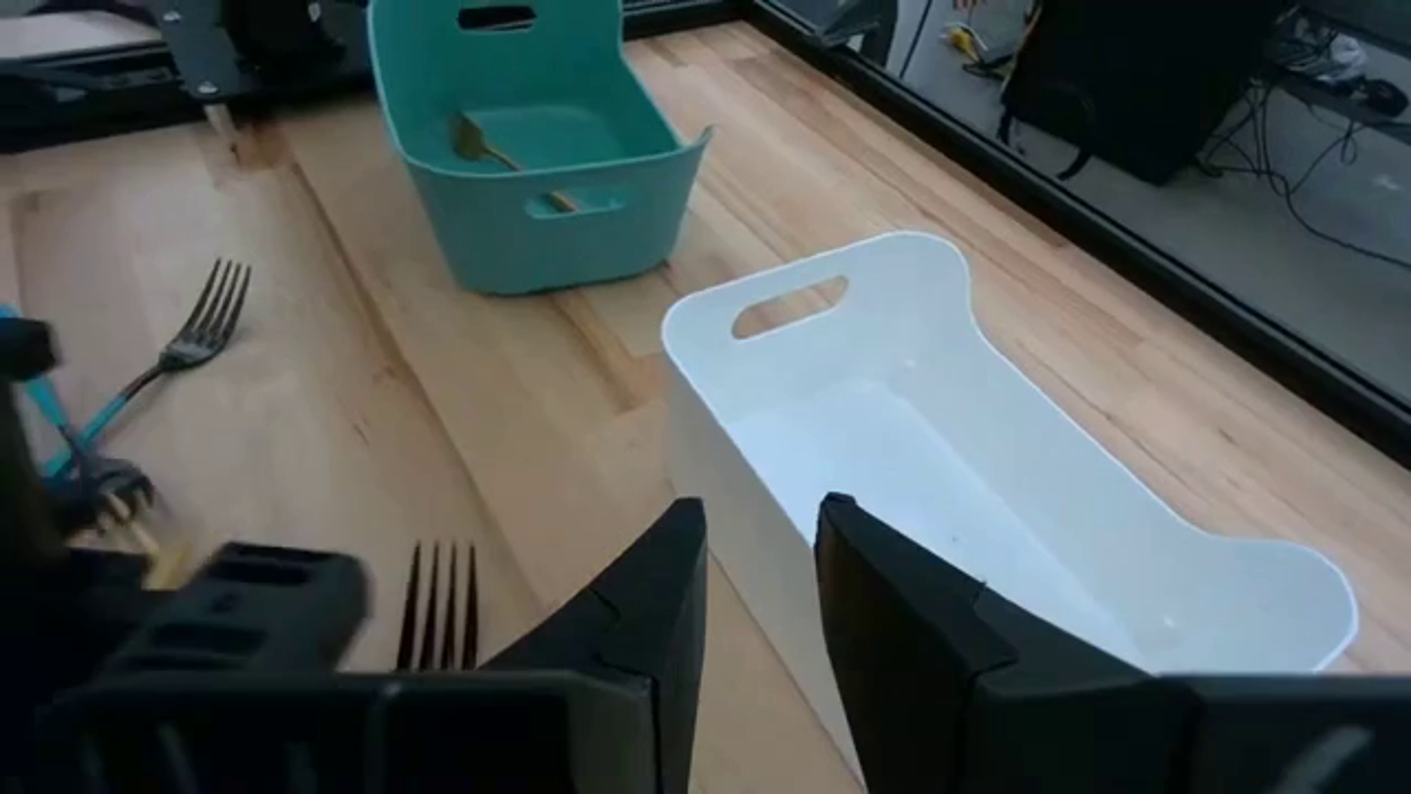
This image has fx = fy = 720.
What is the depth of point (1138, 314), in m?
0.41
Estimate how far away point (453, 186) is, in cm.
29.8
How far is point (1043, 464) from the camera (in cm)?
28.6
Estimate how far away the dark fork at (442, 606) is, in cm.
25.6
